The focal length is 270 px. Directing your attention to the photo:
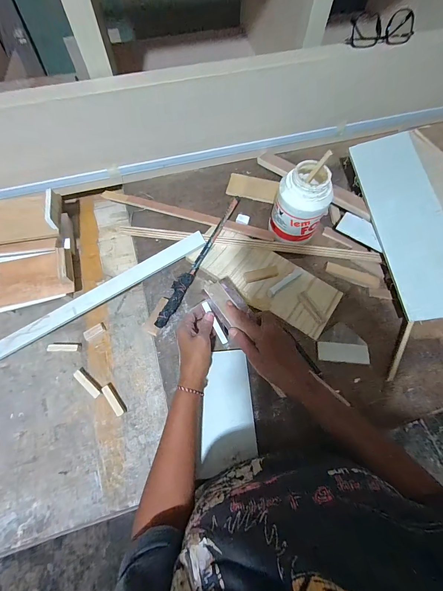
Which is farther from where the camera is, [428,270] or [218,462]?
[428,270]

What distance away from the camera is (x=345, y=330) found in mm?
504

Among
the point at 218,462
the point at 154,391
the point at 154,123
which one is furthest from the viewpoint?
the point at 154,123

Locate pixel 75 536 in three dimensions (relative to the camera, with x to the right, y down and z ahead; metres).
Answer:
(-0.594, 0.984, 1.086)

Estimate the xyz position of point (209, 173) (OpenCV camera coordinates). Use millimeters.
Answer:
(-30, -305, 664)

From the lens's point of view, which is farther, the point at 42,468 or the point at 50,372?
the point at 50,372

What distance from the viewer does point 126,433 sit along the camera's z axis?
19.00 inches

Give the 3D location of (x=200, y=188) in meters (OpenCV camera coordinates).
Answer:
(-0.049, -0.257, 0.638)

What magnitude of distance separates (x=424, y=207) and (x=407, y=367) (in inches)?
12.69

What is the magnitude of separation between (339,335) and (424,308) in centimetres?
20.3

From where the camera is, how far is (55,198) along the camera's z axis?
549 mm

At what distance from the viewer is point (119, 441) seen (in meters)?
0.477

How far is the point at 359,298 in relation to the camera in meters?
0.526

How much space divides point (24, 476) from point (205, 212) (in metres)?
0.600

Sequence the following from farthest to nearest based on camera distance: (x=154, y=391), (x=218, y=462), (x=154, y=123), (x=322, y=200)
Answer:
(x=154, y=123)
(x=154, y=391)
(x=322, y=200)
(x=218, y=462)

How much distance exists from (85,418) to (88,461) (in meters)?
0.070

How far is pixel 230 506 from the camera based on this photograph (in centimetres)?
26.5

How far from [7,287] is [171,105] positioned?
588mm

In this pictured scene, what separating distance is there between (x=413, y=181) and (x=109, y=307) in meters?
0.694

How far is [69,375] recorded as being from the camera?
0.522m

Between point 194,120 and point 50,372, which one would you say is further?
point 194,120

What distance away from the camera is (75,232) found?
0.642m

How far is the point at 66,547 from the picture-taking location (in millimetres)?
1081
